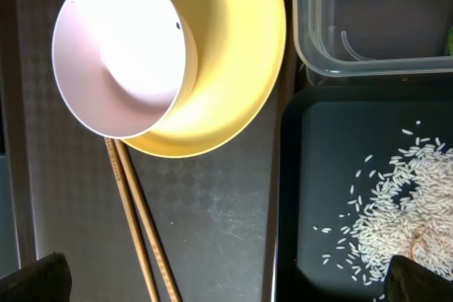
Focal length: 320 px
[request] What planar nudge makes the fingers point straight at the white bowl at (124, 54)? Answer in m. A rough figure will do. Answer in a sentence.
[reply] Shift 0.09 meters left and 0.04 meters up.
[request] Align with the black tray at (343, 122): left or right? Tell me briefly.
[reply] Right, judging by the image.
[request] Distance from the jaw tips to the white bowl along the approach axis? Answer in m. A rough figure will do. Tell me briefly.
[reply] 0.22 meters more.
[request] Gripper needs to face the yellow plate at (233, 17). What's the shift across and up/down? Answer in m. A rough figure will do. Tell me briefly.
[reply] Approximately 0.01 meters right and 0.07 meters up.
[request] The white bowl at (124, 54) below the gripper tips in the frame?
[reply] No.
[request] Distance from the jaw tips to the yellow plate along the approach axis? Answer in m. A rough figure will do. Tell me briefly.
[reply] 0.20 meters ahead.
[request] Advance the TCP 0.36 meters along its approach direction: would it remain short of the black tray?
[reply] No
